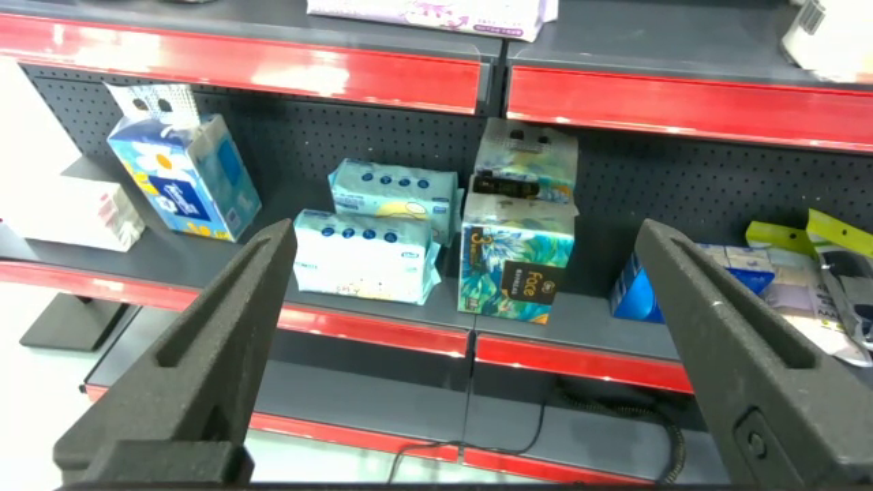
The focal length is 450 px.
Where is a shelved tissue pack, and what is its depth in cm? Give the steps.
Pixel: (364, 258)
Opposite edges: (363, 296), (370, 218)
Apparent size = sqrt((370 - 363)**2 + (296 - 218)**2) = 78 px
True size ~ 11.5 cm
Depth = focal length * true size / apparent size = 450 * 11.5 / 78 = 66.3 cm
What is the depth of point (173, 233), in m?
0.776
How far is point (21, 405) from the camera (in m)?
1.283
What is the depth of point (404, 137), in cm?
74.9
